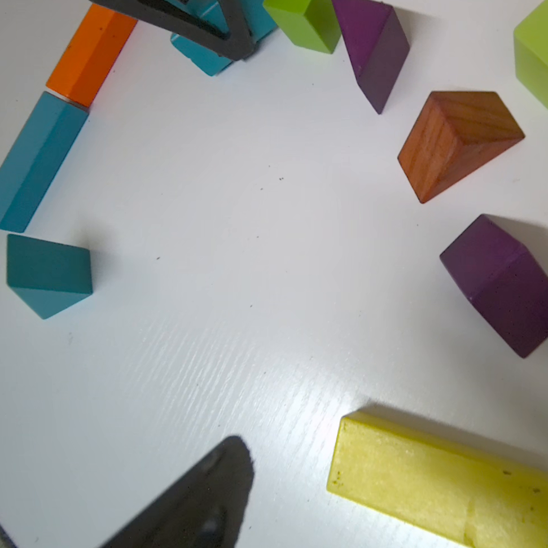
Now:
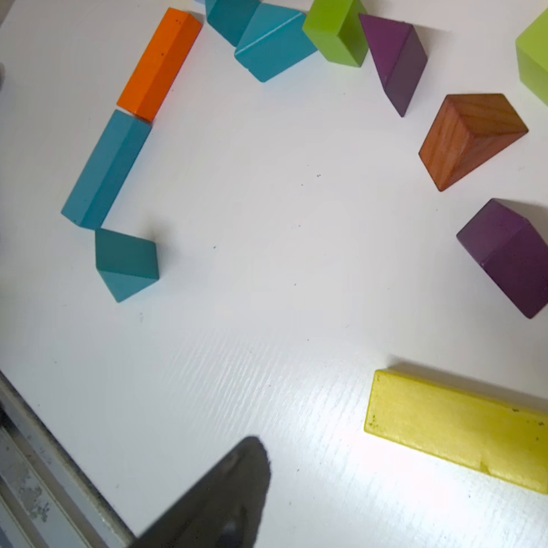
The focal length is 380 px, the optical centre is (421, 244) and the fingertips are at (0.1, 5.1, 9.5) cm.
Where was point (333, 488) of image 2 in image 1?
out of view
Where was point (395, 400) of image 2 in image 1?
[364, 454]
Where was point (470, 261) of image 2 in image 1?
[454, 287]
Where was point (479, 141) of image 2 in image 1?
[469, 148]
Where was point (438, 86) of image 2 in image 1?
[422, 80]
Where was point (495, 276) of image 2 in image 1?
[483, 307]
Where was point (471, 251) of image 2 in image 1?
[456, 276]
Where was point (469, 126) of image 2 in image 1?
[458, 130]
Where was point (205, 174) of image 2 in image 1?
[149, 171]
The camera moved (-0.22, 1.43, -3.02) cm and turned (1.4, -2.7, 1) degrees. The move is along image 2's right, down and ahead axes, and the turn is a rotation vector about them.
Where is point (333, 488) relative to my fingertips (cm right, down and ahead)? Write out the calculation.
In image 1: out of view, so can't triangulate
Depth ≈ 20.0 cm
Right of the camera ≈ -4.7 cm
Down from the camera ≈ 12.0 cm
Offset = (right, down, depth) - fingertips = (-4.7, 12.0, 20.0) - (0.1, 5.1, 9.5) = (-4.8, 6.9, 10.5) cm
Is that point where the fingertips would close? no
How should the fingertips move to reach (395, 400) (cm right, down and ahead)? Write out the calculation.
In image 1: (364, 454)
Lens distortion: small
Without the rotation = (364, 454) rotated by (-1.4, 2.7, -1) degrees = (385, 466)
Disparity in y = 466 - 400 = 66 px
Pixels from centre = 466 - 244 = 222 px
Depth = (focal length * move down - pixels from centre * move ahead) / disparity = (380 * 1.43 - 222 * (-3.02)) / 66 = (543.4 - (-670.44)) / 66 = 1213.84 / 66 = 18.4 cm
Right of the camera ≈ -1.2 cm
Down from the camera ≈ 7.0 cm
Offset = (right, down, depth) - fingertips = (-1.2, 7.0, 18.4) - (0.1, 5.1, 9.5) = (-1.3, 1.9, 8.9) cm
Is that point where the fingertips would close? no
